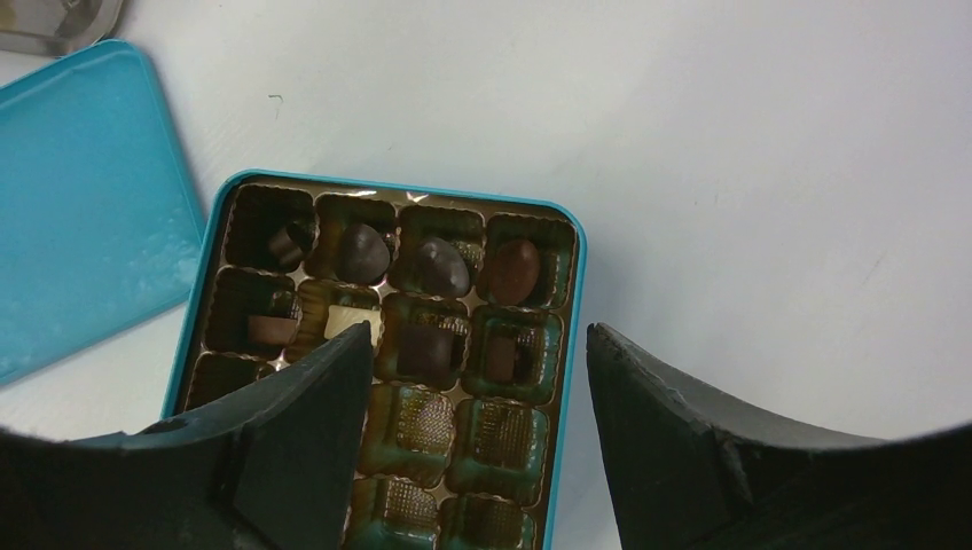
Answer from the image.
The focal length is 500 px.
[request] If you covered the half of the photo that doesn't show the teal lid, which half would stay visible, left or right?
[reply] Left
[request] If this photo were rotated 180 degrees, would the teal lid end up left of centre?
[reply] No
